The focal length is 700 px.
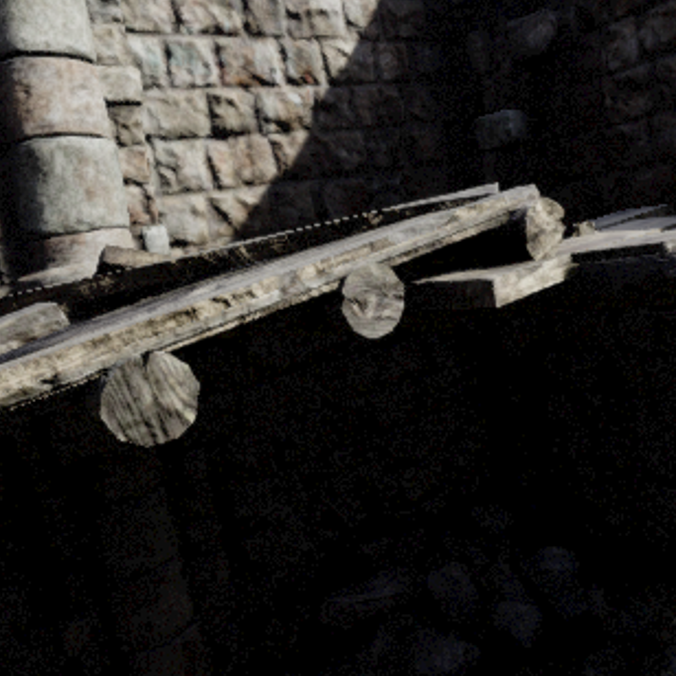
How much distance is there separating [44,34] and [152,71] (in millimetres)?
1119

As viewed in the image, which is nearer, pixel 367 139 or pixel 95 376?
pixel 95 376

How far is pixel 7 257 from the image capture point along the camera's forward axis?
5998mm

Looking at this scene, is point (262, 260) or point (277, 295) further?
point (262, 260)

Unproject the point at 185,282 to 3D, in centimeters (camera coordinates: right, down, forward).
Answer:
(-94, -38, 485)

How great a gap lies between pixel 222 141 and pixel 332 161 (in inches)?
45.7

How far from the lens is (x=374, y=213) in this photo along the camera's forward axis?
422cm

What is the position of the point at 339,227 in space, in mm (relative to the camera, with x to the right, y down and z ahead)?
(35, -674, 4282)

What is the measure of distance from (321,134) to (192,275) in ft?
11.6

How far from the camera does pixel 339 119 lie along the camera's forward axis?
7.61m

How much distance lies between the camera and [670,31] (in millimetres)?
5868

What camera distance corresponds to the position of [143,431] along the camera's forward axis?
2338mm

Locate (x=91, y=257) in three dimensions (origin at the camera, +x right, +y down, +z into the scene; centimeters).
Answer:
(-183, -64, 590)

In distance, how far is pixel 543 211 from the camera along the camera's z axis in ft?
10.4

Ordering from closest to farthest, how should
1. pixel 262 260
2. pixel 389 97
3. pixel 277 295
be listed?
pixel 277 295
pixel 262 260
pixel 389 97

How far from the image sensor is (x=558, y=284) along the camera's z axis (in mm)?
3430

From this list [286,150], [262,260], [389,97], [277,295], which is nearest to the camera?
[277,295]

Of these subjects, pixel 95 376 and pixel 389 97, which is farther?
pixel 389 97

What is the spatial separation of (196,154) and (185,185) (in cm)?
32

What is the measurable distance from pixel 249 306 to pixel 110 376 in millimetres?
529

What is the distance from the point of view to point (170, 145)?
6.82 metres

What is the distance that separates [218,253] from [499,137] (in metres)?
4.09

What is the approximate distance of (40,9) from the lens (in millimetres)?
5748
